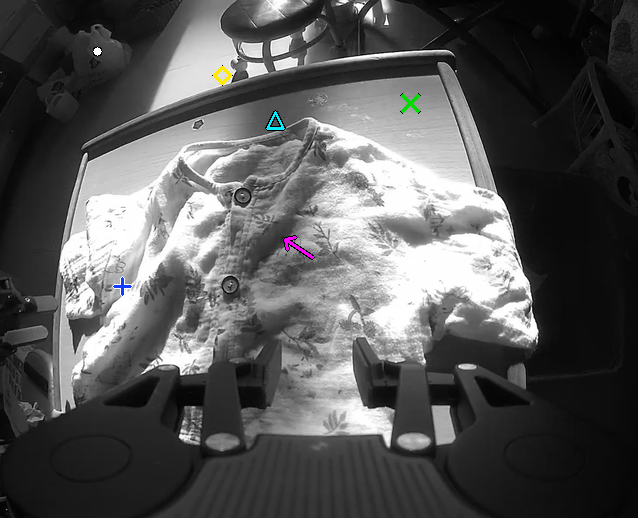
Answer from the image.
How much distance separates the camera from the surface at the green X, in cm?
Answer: In this image, the depth of the surface at the green X is roughly 28.2 cm.
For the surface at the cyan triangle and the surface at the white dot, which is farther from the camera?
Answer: Given the surface at the cyan triangle and the surface at the white dot, the farther one from the lens is the surface at the white dot.
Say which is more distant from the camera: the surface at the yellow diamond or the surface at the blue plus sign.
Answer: Between the surface at the blue plus sign and the surface at the yellow diamond, the one that lies farther from the camera is the surface at the yellow diamond.
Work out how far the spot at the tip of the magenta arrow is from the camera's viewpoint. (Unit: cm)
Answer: The distance from the camera to the spot at the tip of the magenta arrow is 26.1 cm.
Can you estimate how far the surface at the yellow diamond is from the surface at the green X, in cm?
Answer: The distance from the surface at the green X to the surface at the yellow diamond is 100.8 cm.
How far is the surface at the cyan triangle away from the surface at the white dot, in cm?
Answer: A straight line from the surface at the cyan triangle to the surface at the white dot would be 158.2 cm long.
